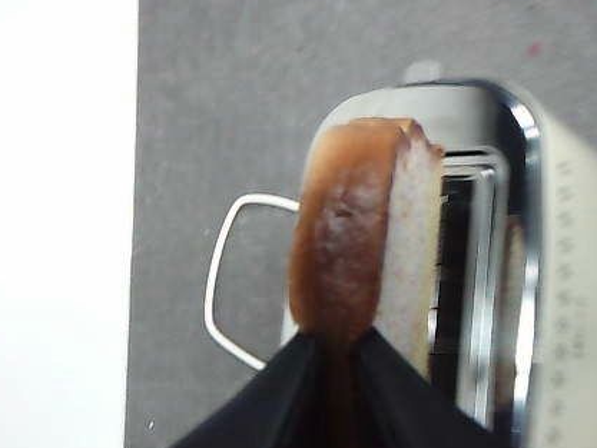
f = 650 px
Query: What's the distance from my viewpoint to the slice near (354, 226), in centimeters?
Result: 11.9 cm.
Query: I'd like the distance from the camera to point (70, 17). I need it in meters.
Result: 0.840 m.
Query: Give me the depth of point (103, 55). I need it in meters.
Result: 0.865 m.
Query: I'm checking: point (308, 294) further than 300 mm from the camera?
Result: Nope.
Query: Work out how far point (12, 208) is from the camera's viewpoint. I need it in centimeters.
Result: 73.1 cm.
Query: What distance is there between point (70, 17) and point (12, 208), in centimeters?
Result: 26.9 cm.
